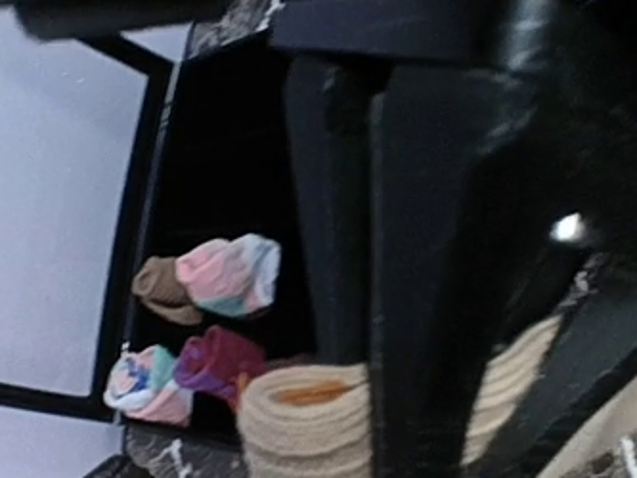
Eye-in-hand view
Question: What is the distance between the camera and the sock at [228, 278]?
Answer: about 456 millimeters

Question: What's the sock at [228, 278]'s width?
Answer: about 74 millimeters

